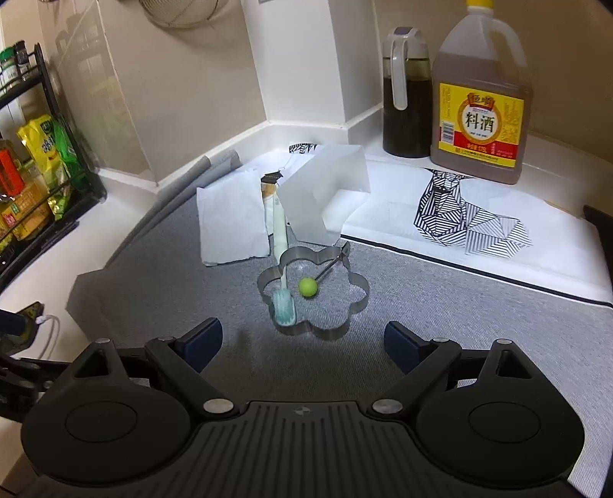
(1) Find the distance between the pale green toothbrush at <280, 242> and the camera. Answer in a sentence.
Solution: In this image, the depth of the pale green toothbrush at <280, 242> is roughly 27.0 centimeters.
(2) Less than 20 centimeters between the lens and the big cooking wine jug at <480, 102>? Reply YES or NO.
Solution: NO.
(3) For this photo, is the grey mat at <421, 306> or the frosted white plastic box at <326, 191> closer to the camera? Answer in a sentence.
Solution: Weighing the grey mat at <421, 306> against the frosted white plastic box at <326, 191> for camera distance, the nearer is the grey mat.
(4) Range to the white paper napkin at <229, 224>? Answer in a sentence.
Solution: The depth of the white paper napkin at <229, 224> is 29.8 centimeters.
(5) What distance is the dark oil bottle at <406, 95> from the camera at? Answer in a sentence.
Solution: From where the picture was taken, the dark oil bottle at <406, 95> is about 32.0 centimeters away.
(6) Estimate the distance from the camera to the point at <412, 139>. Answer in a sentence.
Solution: From the viewpoint of this photo, the point at <412, 139> is 37.6 centimeters away.
